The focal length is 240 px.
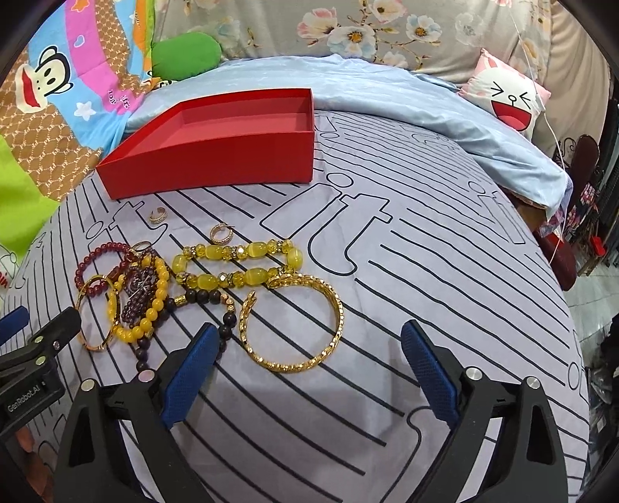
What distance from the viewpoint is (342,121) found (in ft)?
1.090

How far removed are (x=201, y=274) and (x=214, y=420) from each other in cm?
9.3

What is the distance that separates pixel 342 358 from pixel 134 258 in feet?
0.534

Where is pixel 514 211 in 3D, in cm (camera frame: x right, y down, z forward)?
(25.3, -6.1, 21.3)

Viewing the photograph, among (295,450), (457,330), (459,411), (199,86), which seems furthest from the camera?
(199,86)

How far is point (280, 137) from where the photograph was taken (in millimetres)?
172

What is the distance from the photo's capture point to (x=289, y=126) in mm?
309

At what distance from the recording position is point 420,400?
0.329 ft

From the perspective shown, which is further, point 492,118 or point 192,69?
point 192,69

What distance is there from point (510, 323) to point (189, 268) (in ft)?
0.762

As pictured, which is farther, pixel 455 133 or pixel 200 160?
pixel 455 133

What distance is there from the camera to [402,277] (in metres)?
0.150

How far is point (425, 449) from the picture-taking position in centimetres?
8.2

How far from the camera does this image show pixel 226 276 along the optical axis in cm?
14.1

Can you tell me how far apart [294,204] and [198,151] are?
0.322 feet

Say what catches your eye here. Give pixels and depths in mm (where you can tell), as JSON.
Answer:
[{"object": "striped grey bed cover", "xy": [426, 271], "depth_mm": 153}, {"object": "chiselled gold bangle", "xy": [294, 325]}, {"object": "pale yellow stone bracelet", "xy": [236, 267]}, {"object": "red box", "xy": [209, 153], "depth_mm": 178}]

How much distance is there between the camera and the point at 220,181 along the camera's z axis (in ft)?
0.668

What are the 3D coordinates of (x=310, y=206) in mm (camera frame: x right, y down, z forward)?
(0, -44, 192)
